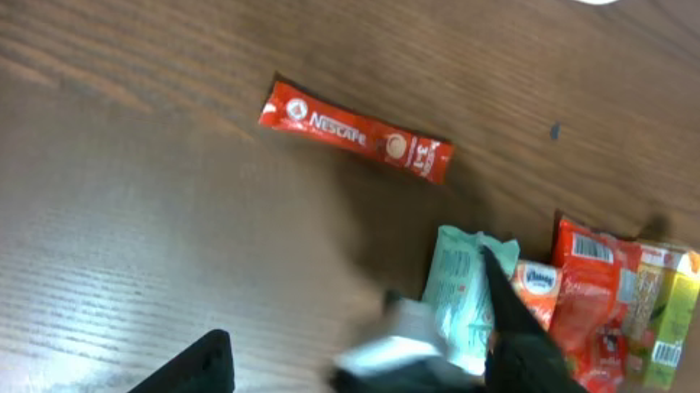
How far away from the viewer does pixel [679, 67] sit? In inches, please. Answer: roughly 18.7 in
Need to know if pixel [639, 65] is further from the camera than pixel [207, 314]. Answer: yes
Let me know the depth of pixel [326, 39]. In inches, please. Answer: roughly 14.1 in
